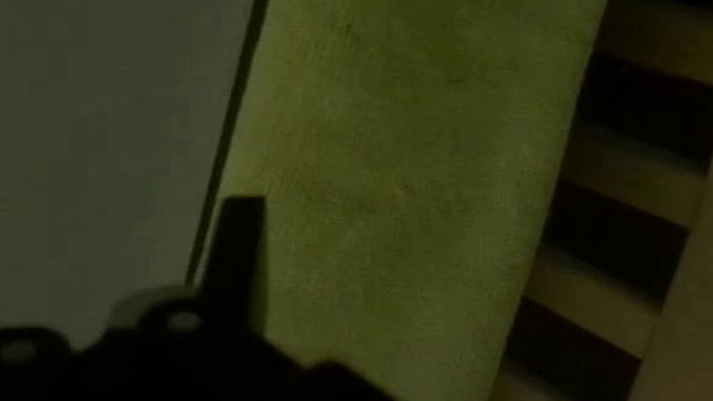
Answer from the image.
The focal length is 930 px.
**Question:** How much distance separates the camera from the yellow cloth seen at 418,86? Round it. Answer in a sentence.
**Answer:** I'd say 25cm.

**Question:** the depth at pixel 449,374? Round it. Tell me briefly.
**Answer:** 28cm.

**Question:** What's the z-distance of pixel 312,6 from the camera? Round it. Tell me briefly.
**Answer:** Roughly 23cm from the viewpoint.

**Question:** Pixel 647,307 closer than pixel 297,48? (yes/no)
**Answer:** No.

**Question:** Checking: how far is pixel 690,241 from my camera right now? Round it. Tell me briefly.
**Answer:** 36cm.

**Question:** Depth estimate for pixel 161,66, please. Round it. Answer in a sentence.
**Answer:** The depth is 23cm.

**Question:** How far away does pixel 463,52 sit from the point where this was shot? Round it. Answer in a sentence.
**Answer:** I'd say 25cm.

